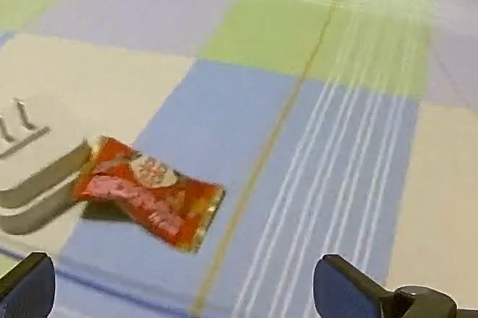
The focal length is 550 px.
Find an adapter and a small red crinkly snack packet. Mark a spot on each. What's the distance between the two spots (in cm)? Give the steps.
Adapter: pixel (22, 173), depth ≈ 24.8 cm
Small red crinkly snack packet: pixel (153, 191), depth ≈ 25.0 cm
Gap in the image plane ≈ 6.2 cm
Depth gap = 25.0 - 24.8 = 0.2 cm
Distance = √(gap in the image plane² + depth gap²) = √(6.2² + 0.2²) = 6.2 cm
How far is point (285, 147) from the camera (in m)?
0.29
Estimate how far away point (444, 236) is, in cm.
23.5
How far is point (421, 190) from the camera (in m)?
0.26
